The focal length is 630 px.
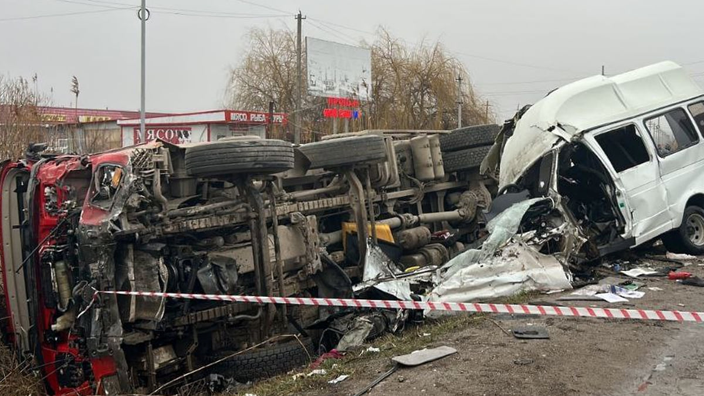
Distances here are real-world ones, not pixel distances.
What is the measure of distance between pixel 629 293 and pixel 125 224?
4.57 metres

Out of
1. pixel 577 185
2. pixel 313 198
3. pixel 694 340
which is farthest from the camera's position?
pixel 577 185

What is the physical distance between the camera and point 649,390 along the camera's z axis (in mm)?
3555

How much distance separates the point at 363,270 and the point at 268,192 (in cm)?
144

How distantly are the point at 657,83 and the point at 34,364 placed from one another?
7679 millimetres

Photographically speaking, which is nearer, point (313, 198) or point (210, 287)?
point (210, 287)

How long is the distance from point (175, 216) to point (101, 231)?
1.96 ft

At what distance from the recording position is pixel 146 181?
15.8 feet

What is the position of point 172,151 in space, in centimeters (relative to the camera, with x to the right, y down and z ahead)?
(-147, -38, 512)

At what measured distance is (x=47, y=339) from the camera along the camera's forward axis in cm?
492

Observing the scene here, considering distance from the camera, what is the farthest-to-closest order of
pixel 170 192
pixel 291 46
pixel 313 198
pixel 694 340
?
pixel 291 46
pixel 313 198
pixel 170 192
pixel 694 340

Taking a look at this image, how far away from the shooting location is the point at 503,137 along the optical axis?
27.5 ft

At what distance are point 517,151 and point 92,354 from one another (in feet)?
17.6

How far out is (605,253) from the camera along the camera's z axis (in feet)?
23.6

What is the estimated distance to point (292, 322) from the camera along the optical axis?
5605mm

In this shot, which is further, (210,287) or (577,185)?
(577,185)

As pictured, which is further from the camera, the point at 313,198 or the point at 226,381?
the point at 313,198

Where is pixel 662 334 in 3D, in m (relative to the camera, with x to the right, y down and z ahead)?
(2.29, 1.00, 4.62)

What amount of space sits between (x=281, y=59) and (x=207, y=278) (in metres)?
30.3

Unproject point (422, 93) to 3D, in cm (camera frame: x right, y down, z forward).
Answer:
(366, -540, 3244)

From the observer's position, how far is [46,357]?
493cm

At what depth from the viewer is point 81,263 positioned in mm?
4594

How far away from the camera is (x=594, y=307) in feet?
17.9
